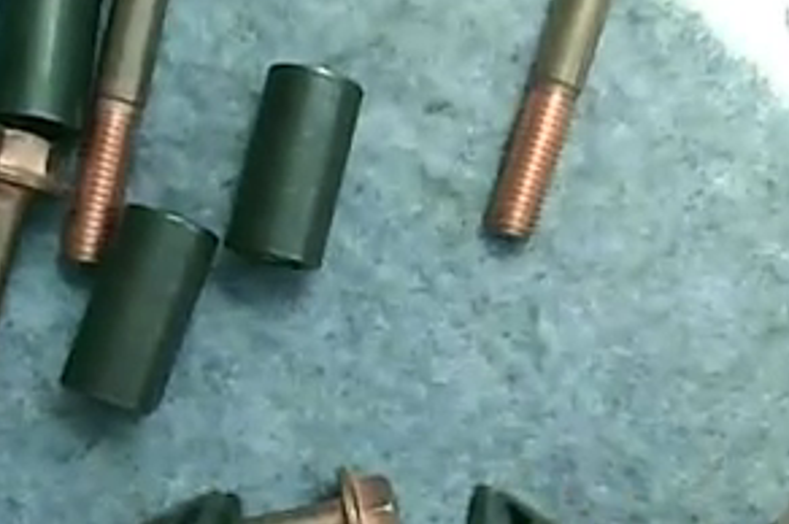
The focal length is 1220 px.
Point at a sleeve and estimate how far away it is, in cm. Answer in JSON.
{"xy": [144, 306], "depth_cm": 20.6}
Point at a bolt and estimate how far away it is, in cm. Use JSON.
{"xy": [574, 33], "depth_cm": 22.2}
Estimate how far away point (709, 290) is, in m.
0.231
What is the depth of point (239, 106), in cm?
22.5
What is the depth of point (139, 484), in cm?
21.9
